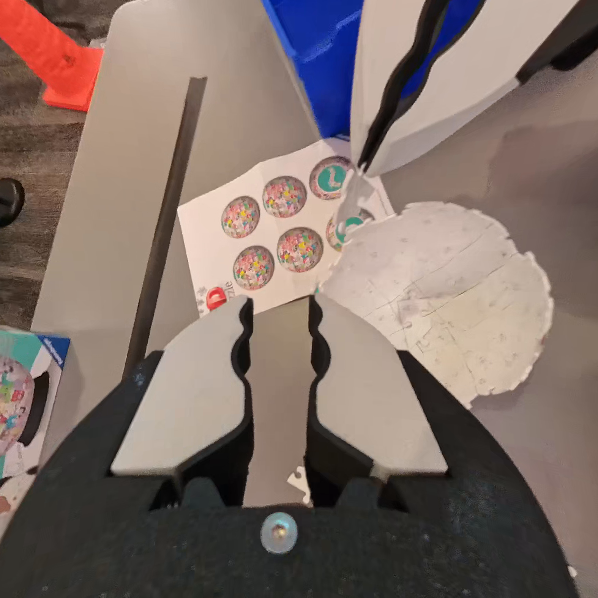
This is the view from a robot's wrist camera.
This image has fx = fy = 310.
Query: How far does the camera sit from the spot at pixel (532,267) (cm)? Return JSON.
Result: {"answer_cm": 16.8}
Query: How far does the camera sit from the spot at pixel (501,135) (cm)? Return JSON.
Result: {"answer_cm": 27.8}
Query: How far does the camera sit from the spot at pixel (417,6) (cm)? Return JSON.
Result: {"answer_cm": 11.0}
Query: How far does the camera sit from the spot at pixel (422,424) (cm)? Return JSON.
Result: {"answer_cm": 7.1}
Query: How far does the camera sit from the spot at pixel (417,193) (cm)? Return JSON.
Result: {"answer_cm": 28.4}
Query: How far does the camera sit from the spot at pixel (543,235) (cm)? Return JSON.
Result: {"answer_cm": 25.2}
